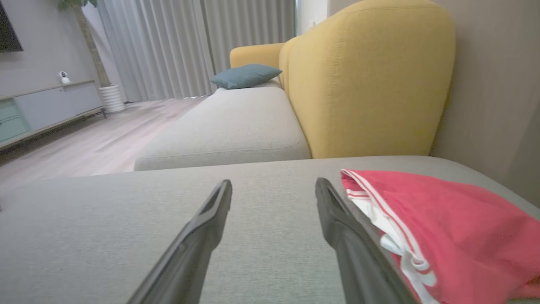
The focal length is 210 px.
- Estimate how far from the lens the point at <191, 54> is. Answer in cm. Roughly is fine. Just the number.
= 336
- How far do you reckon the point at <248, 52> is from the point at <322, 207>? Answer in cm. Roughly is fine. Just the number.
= 290
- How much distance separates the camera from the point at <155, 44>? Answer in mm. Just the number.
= 3281
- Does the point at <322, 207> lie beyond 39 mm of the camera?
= Yes
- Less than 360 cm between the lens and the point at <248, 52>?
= Yes
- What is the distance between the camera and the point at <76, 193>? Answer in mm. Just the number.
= 391
